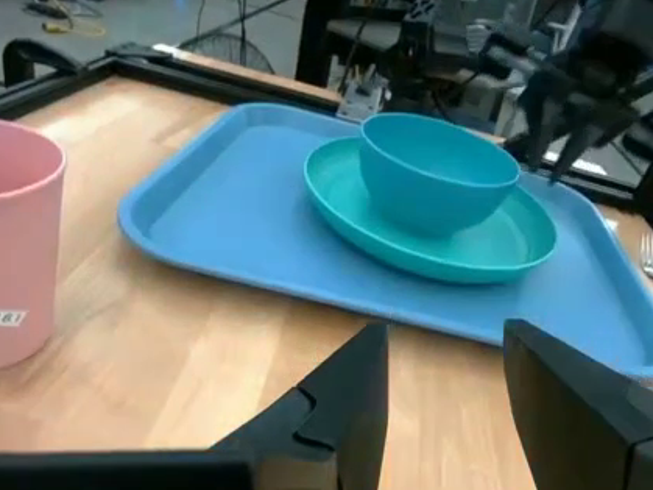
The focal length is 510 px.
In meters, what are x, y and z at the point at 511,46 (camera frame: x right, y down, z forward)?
(0.150, -0.161, 0.393)

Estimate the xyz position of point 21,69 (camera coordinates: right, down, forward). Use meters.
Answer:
(-0.341, -0.198, 0.620)

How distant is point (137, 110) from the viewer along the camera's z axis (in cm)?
61.2

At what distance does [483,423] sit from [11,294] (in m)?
0.267

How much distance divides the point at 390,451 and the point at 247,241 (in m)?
0.210

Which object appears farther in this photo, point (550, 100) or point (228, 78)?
point (228, 78)

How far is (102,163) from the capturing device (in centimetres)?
49.5

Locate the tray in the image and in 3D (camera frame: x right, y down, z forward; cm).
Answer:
[267,259], at (-4.5, 1.2, 40.6)

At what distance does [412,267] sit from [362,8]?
81.4 cm

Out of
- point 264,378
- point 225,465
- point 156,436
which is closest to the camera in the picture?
point 225,465

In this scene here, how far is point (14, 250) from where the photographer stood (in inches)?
9.73

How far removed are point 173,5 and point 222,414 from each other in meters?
5.165

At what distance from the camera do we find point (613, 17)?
0.332m

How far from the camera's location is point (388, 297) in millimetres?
393

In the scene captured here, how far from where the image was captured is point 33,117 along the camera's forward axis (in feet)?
1.786

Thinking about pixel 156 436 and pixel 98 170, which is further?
pixel 98 170

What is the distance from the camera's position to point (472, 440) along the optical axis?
29.4 centimetres

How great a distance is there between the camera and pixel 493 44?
39.7cm
